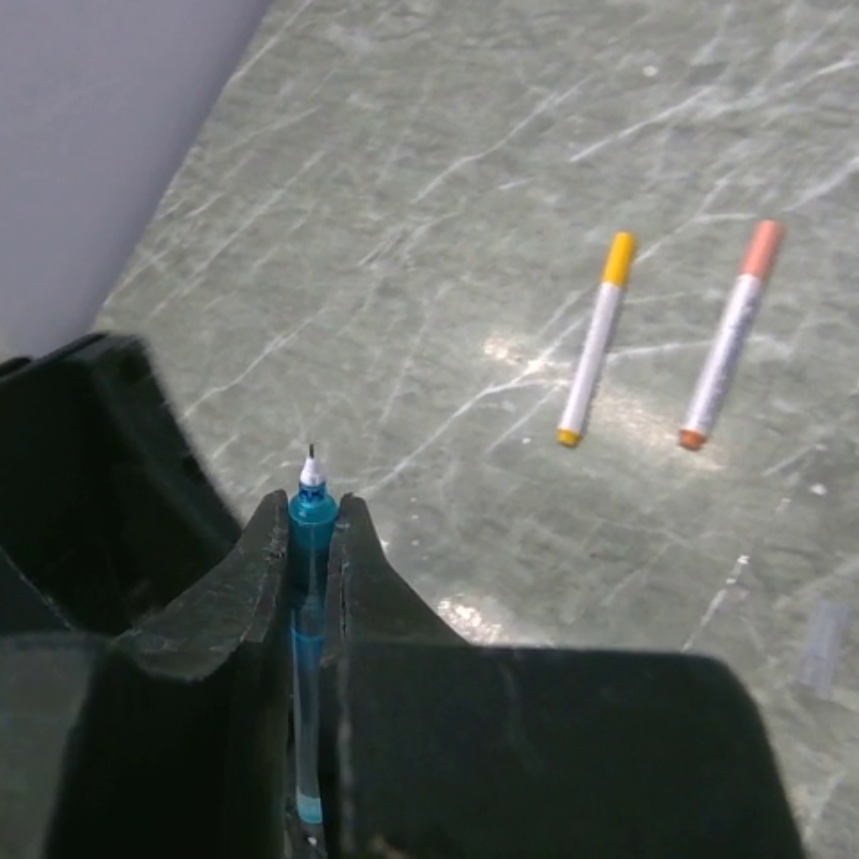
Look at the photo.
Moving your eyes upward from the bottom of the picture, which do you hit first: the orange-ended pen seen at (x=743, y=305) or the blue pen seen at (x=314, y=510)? The blue pen.
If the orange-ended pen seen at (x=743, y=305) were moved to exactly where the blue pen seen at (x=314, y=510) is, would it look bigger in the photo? Yes.
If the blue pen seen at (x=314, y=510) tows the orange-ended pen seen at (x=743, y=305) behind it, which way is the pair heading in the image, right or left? Left.
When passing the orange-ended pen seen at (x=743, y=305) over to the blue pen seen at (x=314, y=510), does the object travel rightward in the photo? No.
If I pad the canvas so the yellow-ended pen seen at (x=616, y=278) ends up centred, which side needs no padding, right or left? Left.
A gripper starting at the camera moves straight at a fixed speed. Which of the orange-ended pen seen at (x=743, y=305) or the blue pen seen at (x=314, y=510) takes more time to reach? The orange-ended pen.
